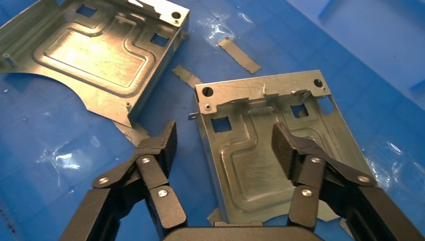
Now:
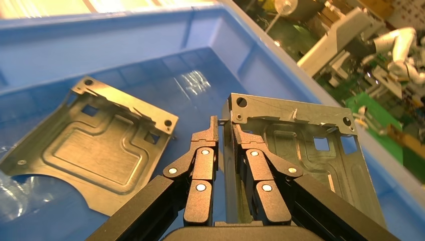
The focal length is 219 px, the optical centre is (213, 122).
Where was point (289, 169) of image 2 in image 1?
on the gripper
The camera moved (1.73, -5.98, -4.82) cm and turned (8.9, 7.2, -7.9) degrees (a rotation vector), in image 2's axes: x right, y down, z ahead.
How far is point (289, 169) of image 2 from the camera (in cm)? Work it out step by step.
In image 1: it moves with the camera, so can't triangulate
Depth by eye ≈ 9.7 cm
